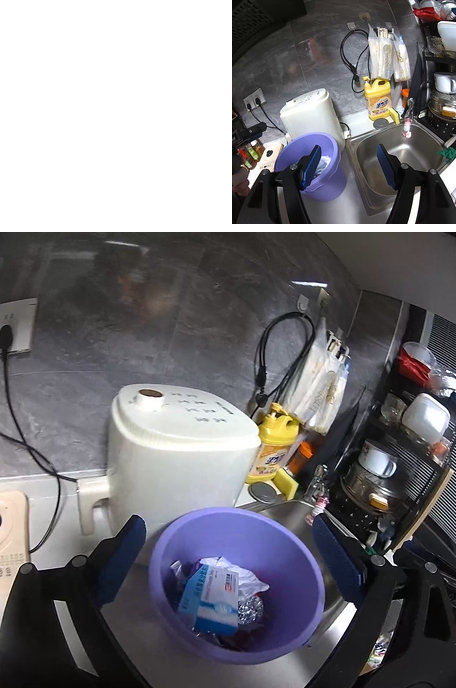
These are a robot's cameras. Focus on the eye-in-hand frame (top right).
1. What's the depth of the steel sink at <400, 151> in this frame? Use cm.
About 51.0 cm.
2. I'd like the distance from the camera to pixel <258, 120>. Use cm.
Maybe 51.0 cm.
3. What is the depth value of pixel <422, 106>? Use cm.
Around 44.7 cm.
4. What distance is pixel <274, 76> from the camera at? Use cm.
Close to 44.8 cm.
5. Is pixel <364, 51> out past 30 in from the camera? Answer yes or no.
no
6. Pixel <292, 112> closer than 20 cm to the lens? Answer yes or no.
no
